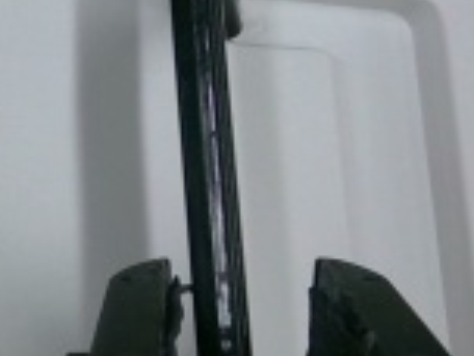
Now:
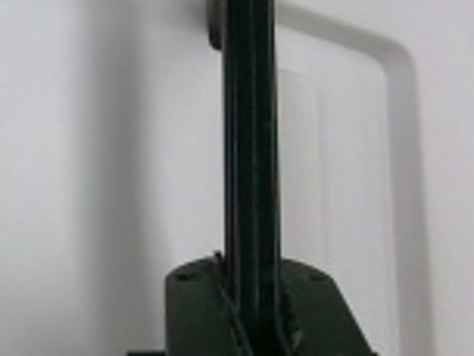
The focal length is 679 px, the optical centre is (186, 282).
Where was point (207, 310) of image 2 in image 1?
on the gripper
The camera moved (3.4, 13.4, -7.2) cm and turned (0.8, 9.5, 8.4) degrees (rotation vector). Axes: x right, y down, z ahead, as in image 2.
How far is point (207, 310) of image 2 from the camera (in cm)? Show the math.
Match in image 1: it moves with the camera, so can't triangulate
Estimated depth ≈ 9.5 cm
